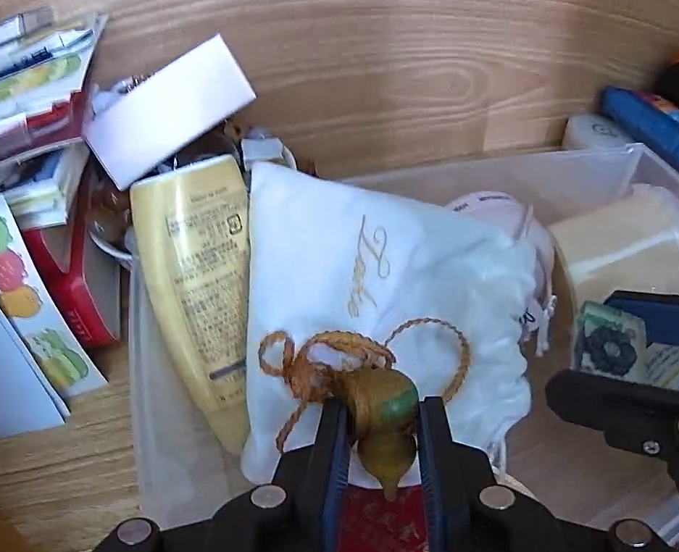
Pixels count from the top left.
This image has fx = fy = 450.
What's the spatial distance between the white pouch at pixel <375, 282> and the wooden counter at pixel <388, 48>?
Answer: 192 mm or so.
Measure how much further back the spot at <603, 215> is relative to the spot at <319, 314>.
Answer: By about 47 mm.
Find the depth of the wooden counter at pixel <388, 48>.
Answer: Around 252 mm.
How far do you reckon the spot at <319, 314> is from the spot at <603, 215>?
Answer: My estimate is 138 mm.
